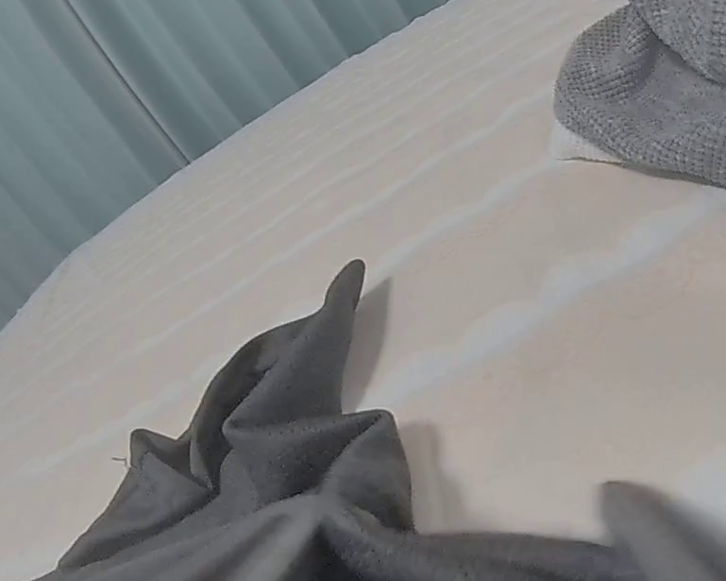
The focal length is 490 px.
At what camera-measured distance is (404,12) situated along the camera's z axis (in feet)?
3.926

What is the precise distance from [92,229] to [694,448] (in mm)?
1875

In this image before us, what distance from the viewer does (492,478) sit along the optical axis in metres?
0.111

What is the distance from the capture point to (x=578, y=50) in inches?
7.00

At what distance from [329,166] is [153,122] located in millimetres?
1254

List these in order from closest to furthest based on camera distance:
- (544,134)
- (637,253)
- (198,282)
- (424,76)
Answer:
(637,253), (544,134), (198,282), (424,76)

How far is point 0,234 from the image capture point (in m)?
1.687

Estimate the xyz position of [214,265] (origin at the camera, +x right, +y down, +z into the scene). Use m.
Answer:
(-0.115, -0.018, 0.378)

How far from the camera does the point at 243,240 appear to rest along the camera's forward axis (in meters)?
0.382

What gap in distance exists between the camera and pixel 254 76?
1314 mm

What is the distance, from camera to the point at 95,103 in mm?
1377

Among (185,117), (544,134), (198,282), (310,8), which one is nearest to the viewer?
(544,134)

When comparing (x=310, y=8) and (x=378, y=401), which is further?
(x=310, y=8)

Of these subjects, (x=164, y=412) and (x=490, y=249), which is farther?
(x=164, y=412)

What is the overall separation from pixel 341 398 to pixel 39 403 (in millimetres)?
415

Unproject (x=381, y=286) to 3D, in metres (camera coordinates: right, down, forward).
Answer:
(0.008, -0.001, 0.204)

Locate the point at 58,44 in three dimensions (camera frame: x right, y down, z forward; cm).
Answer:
(-94.9, -70.3, 127.6)

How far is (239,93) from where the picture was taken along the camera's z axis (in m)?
1.348

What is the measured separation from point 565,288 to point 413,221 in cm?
10.5

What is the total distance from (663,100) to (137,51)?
1507 millimetres

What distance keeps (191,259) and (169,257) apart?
0.076 meters

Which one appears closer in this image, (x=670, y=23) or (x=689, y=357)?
(x=689, y=357)

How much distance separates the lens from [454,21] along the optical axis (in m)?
0.613
